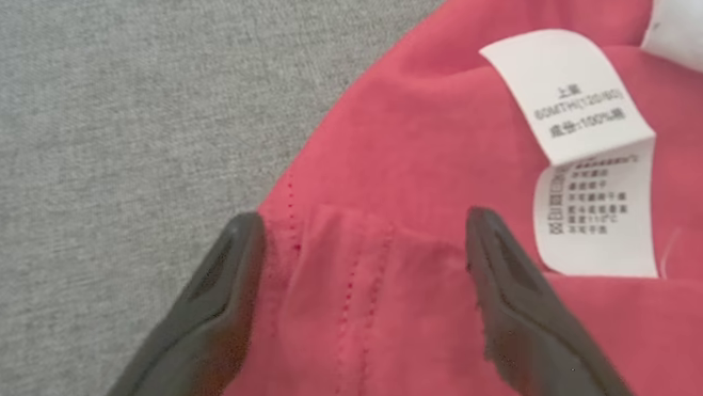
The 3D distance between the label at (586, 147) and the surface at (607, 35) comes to 1.2 in.
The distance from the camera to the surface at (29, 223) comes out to 4.5 in.
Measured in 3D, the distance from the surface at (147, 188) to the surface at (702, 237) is 5.0 in.
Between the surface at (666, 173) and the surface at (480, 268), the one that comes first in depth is the surface at (480, 268).
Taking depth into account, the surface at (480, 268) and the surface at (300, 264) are 1.4 in apart.
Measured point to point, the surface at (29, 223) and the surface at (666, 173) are 5.6 in apart.
